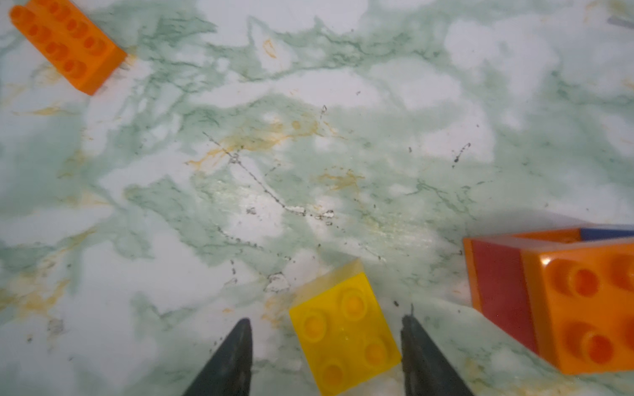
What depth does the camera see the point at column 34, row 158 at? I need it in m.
Approx. 0.164 metres
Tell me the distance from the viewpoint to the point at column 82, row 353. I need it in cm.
Approx. 15.4 centimetres
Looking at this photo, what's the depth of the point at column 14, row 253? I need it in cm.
Approx. 16.1 centimetres
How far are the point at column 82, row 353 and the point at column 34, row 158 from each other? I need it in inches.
Approx. 4.2 inches
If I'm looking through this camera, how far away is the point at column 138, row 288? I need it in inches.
Approx. 6.1 inches
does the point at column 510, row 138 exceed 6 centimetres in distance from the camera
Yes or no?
Yes
